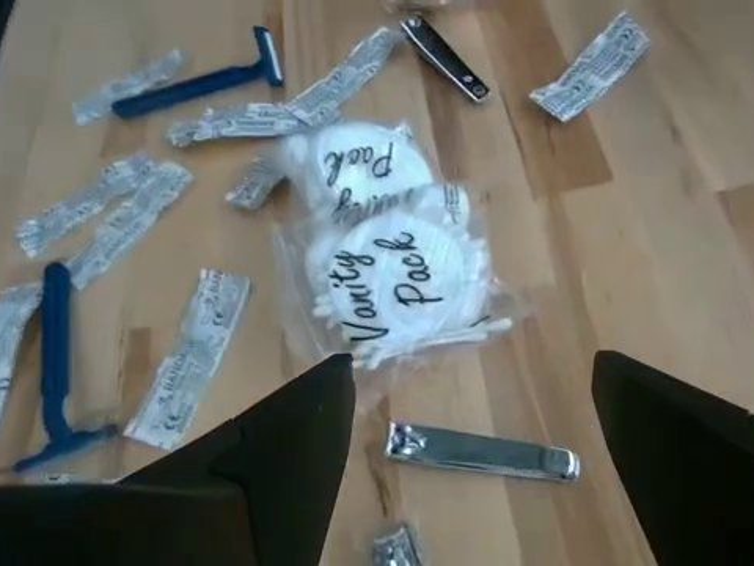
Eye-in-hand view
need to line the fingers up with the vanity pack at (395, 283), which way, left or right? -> Left.
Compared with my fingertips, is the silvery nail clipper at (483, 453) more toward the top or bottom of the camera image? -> Bottom.
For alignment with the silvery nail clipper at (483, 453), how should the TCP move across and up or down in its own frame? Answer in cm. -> Right: 0.9 centimetres, down: 8.2 centimetres.
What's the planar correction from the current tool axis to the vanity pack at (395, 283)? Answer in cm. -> Left: 2.8 centimetres, down: 2.1 centimetres.
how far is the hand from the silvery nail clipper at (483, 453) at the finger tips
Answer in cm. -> Approx. 11.1 centimetres.
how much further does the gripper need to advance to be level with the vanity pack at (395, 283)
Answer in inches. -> Approx. 4.2 inches.
